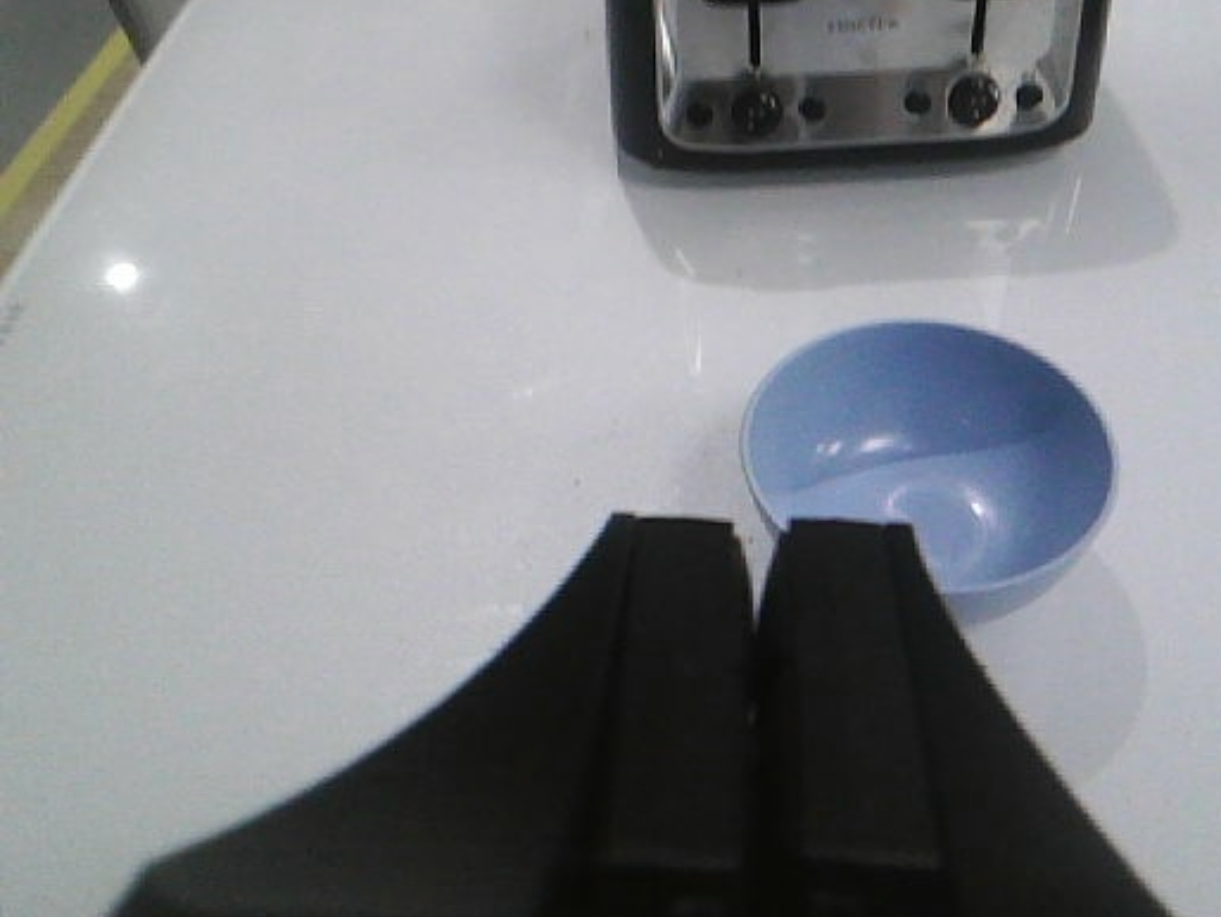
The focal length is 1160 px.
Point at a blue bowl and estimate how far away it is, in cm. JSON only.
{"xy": [941, 428], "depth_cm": 47.9}
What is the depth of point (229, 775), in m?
0.390
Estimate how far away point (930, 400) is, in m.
0.479
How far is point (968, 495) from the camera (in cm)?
46.6
